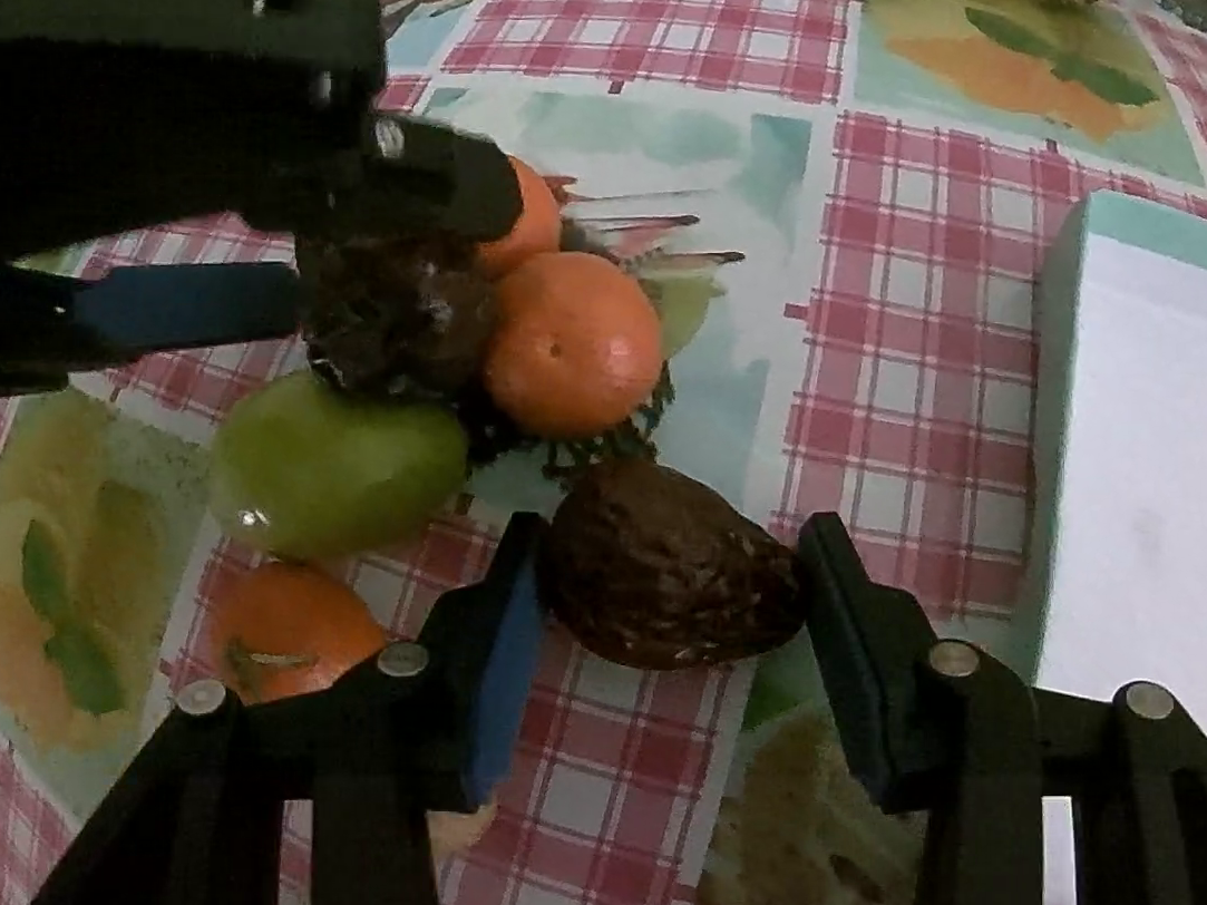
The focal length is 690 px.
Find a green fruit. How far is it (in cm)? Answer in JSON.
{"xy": [339, 460], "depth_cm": 10.8}
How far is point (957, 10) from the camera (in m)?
0.20
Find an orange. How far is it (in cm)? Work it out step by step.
Position in the image: (573, 349)
Edge pixels: (560, 440), (590, 254)
Apparent span = √((590 - 560)² + (440 - 254)²) = 188 px
Physical span ≈ 3.5 cm
Distance = focal length · physical span / apparent span = 690 · 3.5 / 188 = 12.8 cm
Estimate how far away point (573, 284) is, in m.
0.12
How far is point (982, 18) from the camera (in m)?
0.19
